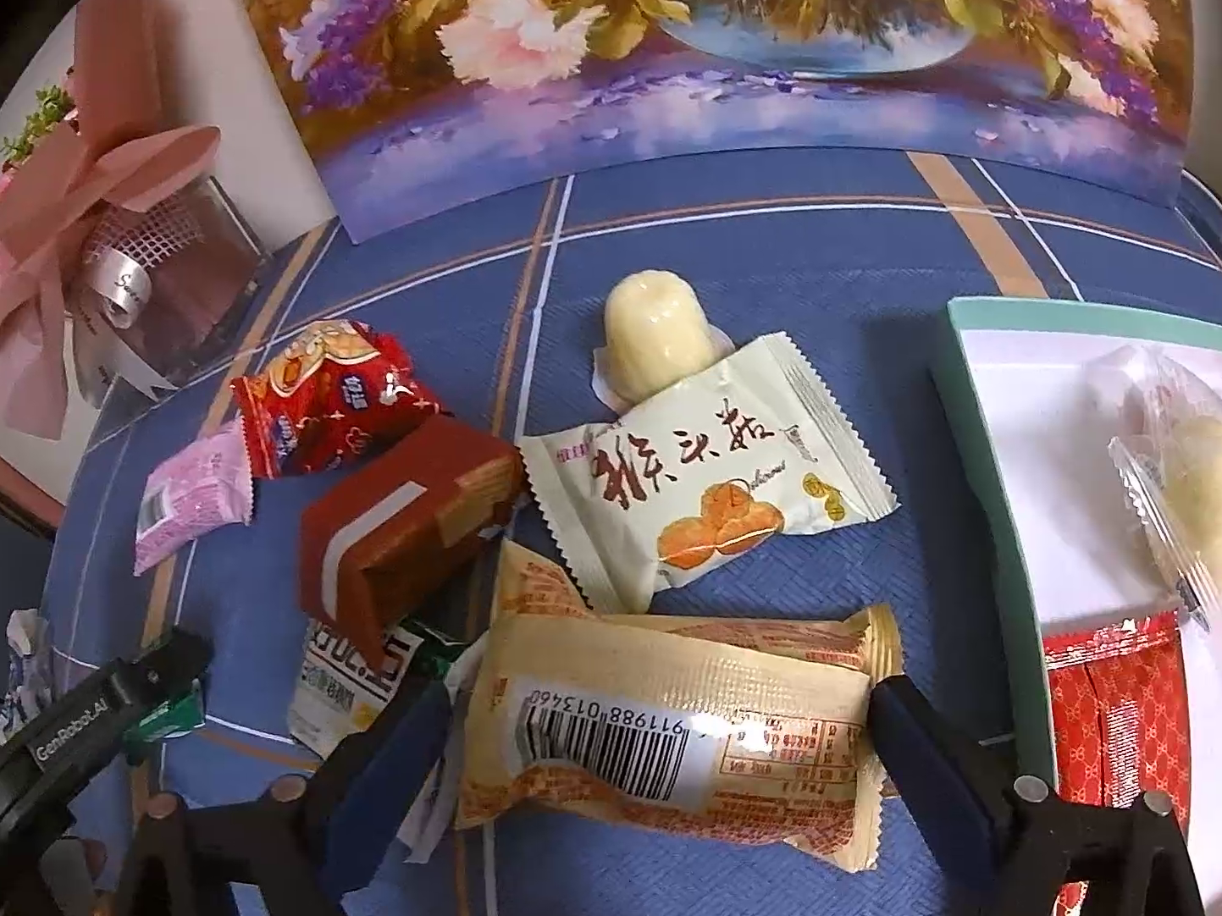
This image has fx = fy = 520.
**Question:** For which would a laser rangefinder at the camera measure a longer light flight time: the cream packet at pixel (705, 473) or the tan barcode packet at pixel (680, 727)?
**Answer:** the cream packet

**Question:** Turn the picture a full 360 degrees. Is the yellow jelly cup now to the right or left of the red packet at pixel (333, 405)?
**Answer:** right

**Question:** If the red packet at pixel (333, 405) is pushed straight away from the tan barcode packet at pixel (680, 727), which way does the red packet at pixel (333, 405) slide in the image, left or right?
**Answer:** left

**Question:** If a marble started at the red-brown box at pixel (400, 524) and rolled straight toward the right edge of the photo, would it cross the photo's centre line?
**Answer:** yes

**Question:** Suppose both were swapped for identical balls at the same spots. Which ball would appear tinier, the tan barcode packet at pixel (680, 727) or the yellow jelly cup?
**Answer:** the yellow jelly cup

